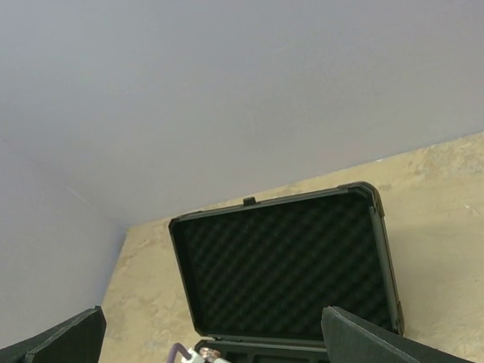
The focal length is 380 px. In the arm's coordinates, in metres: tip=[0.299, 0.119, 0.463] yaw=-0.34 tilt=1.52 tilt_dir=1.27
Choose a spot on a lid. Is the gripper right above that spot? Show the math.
Lid: pixel (284, 263)
Spot straight below the gripper: below the picture
Error right in the picture ≈ -0.098 m
Error up in the picture ≈ 0.259 m
Picture right, in the arm's axes = (cos(yaw), sin(yaw)) = (cos(-0.34), sin(-0.34)) = (0.943, -0.333)
Picture up, in the arm's axes = (-sin(yaw), cos(yaw)) = (0.333, 0.943)
Move = error right * picture right + error up * picture up = -0.098 * (0.943, -0.333) + 0.259 * (0.333, 0.943) = (-0.006, 0.277) m
New position = tip + move = (0.299, 0.119) + (-0.006, 0.277) = (0.293, 0.396) m
Length of the move = sqrt((-0.006)^2 + 0.277^2) = 0.277 m
Lined up (within 0.02 m)? 0.277 >= 0.02, so no
